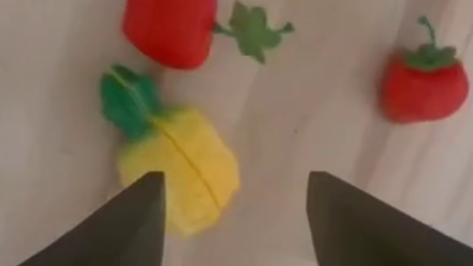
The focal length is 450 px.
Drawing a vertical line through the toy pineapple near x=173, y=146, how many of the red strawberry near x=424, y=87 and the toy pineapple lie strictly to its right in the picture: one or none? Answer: One.
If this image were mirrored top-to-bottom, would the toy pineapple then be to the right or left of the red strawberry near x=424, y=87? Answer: Left.
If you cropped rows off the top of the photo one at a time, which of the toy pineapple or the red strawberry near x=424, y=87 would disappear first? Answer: The red strawberry.
